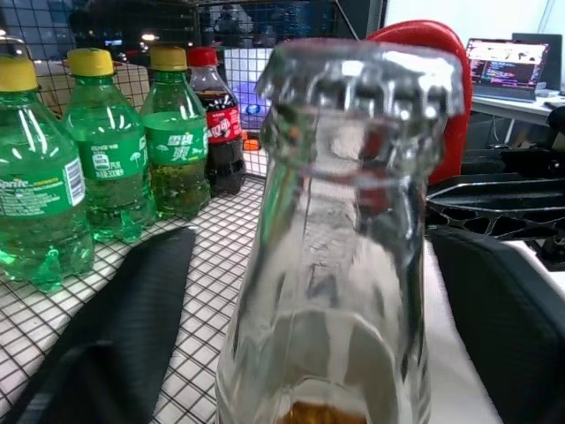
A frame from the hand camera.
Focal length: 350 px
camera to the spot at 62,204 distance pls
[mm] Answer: 238mm
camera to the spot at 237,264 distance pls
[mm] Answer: 297mm
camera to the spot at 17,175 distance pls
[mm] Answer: 215mm
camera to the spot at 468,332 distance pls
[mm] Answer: 72mm
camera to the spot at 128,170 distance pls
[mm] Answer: 291mm
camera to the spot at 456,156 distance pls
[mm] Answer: 115mm
